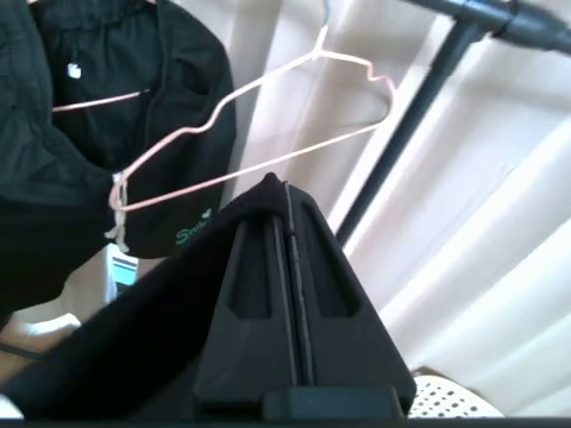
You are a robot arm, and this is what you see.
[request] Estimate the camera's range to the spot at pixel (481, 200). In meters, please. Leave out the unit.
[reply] 0.71
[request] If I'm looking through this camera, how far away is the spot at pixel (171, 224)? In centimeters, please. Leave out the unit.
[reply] 69
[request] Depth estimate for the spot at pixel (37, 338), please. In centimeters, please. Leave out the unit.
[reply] 114
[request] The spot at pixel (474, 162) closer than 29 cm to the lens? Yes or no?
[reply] No.
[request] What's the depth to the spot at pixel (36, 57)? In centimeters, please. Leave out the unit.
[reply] 33
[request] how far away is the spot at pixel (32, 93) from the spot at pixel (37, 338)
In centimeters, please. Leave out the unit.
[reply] 109
